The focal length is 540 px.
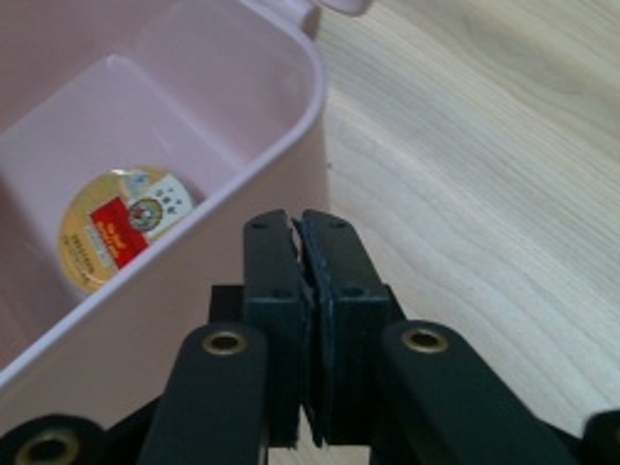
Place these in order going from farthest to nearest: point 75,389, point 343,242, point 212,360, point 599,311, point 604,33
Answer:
point 604,33, point 599,311, point 75,389, point 343,242, point 212,360

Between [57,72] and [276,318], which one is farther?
[57,72]

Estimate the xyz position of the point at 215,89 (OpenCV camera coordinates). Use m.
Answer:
(-0.045, -0.067, 0.246)

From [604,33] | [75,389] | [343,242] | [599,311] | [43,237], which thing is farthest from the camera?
[604,33]

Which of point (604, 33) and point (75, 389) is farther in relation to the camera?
point (604, 33)

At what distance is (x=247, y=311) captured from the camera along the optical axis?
0.250 feet

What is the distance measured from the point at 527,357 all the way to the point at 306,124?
156 mm

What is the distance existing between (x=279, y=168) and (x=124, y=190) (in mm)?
146

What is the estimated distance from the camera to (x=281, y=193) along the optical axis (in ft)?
0.501

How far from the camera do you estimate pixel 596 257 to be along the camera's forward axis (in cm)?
24.6

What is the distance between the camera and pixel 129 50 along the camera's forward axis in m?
0.308

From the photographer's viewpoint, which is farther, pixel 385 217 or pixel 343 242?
pixel 385 217

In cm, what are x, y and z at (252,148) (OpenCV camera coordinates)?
(-3.0, -4.2, 26.7)

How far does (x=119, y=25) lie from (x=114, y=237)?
0.130m

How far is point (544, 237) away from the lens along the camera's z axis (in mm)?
252

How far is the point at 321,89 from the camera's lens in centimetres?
13.4

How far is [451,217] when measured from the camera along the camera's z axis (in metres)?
0.260

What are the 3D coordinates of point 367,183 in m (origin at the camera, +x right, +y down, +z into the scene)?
(0.028, -0.025, 0.272)

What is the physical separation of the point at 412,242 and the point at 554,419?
90 mm

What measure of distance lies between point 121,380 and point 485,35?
0.857 ft

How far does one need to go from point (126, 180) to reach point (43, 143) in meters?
0.080

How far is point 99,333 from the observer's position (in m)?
0.123

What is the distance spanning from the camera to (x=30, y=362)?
0.105 metres
